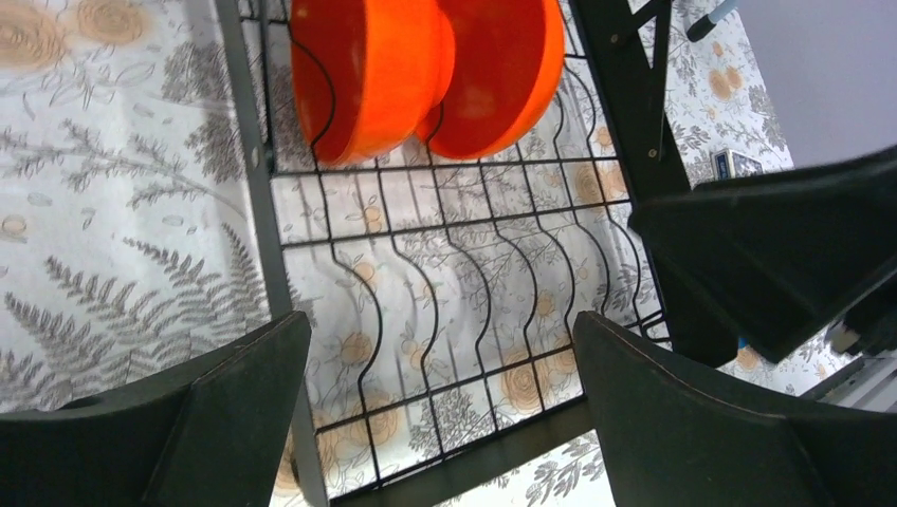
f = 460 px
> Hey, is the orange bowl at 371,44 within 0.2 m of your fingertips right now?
Yes.
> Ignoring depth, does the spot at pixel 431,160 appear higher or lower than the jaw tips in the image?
Higher.
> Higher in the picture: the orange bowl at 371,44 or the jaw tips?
The orange bowl at 371,44.
